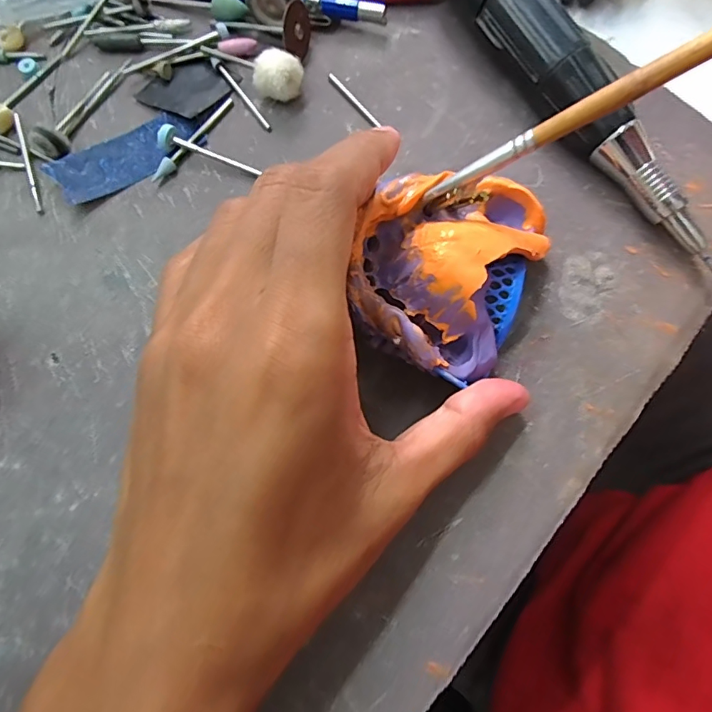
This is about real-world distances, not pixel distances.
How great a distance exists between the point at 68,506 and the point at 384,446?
11.1cm

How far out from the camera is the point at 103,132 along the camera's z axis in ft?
0.64

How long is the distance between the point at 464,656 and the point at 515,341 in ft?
0.35

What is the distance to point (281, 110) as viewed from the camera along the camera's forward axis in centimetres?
19.7

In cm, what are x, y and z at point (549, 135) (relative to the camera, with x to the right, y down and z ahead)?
(5.6, -6.4, 13.9)

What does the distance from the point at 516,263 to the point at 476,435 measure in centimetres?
6.2

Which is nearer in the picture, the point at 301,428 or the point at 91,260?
the point at 301,428

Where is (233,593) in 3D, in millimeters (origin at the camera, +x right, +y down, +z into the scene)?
(-29, 55, 112)

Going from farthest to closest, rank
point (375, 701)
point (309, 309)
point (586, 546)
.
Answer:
point (586, 546), point (375, 701), point (309, 309)

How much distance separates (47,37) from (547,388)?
0.25 metres

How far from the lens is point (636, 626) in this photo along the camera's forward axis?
1.023 feet

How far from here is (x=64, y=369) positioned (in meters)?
0.17

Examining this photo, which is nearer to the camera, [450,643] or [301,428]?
[301,428]

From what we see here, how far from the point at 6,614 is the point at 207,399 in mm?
114

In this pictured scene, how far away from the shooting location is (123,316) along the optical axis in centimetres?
17.8

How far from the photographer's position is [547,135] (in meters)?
0.14

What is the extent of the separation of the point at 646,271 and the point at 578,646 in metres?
0.27

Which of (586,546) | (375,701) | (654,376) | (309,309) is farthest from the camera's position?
(586,546)

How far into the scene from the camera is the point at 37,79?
0.658 feet

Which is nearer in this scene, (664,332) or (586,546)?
(664,332)

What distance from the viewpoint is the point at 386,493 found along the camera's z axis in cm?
13.4

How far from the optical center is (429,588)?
15.7cm

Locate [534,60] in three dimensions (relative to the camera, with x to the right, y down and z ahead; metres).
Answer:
(0.067, -0.110, 0.179)
